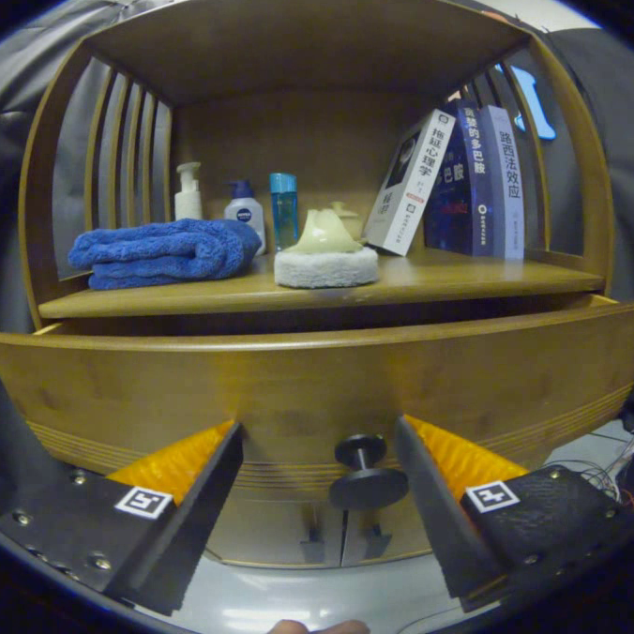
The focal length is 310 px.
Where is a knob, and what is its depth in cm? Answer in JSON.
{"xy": [372, 487], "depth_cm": 11.5}
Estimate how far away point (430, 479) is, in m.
0.088
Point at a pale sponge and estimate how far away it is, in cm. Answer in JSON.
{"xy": [331, 269], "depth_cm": 19.2}
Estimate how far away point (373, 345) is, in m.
0.136
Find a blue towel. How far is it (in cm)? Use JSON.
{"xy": [185, 250], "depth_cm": 23.4}
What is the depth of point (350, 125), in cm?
46.4
